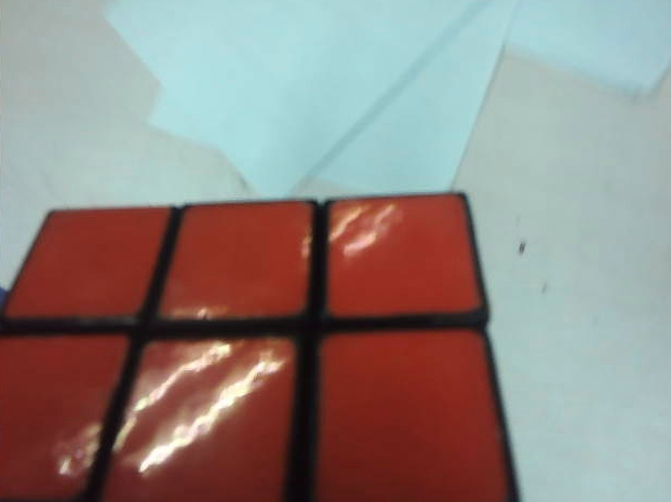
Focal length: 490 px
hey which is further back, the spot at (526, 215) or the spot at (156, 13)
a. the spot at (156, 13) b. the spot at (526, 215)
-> a.
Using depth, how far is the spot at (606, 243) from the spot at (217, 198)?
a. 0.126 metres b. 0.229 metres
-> b.
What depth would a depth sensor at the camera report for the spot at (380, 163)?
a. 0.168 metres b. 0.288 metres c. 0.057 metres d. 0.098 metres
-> b.
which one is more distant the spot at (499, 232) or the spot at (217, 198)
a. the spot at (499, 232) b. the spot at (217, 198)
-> b.
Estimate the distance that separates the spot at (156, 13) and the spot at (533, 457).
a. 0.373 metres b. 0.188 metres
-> a.
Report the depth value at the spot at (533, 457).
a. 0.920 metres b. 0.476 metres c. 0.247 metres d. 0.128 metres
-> c.
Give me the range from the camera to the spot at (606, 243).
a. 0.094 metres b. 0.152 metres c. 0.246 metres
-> c.
